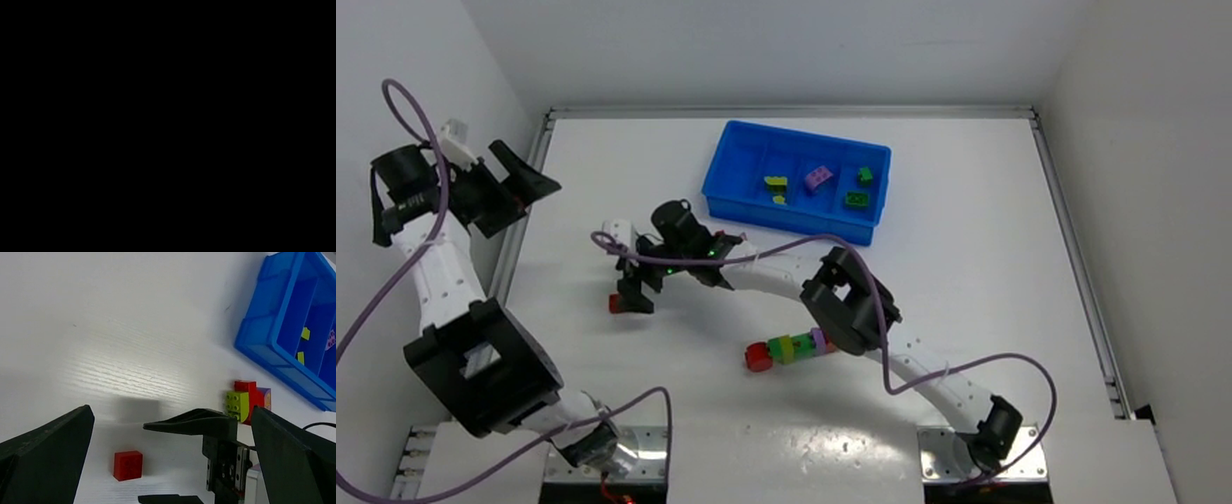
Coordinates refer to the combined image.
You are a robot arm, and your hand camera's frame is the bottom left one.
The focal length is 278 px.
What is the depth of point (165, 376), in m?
0.395
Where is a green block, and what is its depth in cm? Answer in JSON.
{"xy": [244, 399], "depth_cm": 44.6}
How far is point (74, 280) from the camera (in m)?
0.318
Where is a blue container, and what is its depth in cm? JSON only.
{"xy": [258, 338], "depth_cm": 42.3}
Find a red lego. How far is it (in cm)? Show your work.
Location: (128, 464)
Edge pixels: (128, 451), (128, 480)
Size in the image = 480 - 451 = 29 px
Physical size ≈ 3.5 cm
Depth = focal length * physical size / size in the image = 278 * 3.5 / 29 = 33.6 cm
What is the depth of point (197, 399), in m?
0.429
